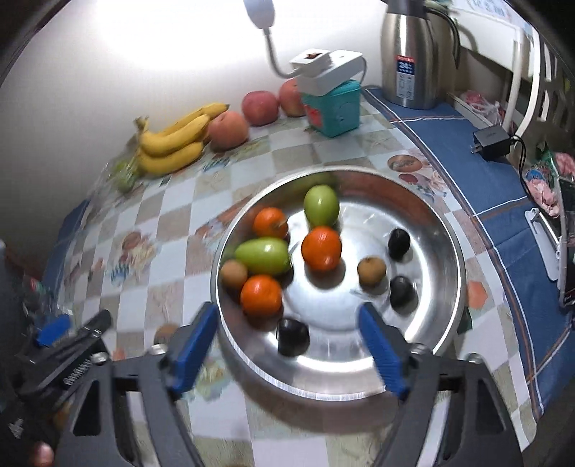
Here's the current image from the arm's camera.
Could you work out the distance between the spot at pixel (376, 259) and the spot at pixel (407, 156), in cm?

I'd say 19.1 cm.

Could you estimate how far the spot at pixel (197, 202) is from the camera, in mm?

The camera is 310 mm from the spot at pixel (197, 202).

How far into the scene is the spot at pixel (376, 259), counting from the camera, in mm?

I'd say 184 mm.

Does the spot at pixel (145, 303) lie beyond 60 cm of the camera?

No.

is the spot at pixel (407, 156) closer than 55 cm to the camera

Yes.

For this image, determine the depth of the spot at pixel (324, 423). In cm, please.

Somewhere near 14.3 cm.

